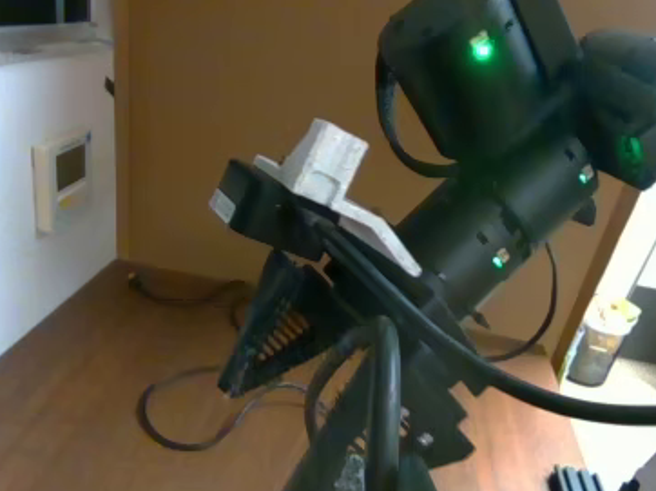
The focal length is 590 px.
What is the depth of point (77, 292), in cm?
94.4
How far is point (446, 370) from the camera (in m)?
0.24
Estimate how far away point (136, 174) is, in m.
1.00
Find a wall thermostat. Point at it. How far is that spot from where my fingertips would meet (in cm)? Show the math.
Where the fingertips would meet: at (384, 484), depth ≈ 9.5 cm
Wall thermostat: at (60, 158), depth ≈ 79.8 cm
Ahead = object depth − fingertip depth = 79.8 − 9.5 = 70.3 cm
Right of the fingertips ≈ -44.9 cm
Down from the fingertips ≈ -19.4 cm
Total distance = √(ahead² + right² + down²) = √(70.3² + (-44.9)² + (-19.4)²) = 85.6 cm
